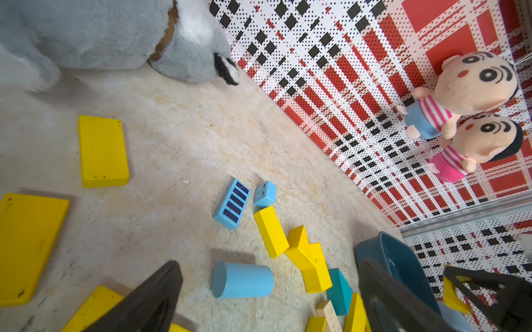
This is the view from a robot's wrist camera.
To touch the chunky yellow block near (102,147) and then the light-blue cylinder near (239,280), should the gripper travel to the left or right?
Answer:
right
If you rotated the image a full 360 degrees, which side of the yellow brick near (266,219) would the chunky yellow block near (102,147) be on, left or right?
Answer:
left
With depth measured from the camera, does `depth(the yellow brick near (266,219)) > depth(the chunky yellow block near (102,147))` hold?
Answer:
yes
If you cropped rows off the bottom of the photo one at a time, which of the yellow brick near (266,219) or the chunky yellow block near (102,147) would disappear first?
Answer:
the yellow brick
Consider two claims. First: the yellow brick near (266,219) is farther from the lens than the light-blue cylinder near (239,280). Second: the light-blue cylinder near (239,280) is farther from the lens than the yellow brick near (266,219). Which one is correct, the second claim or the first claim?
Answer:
the first claim
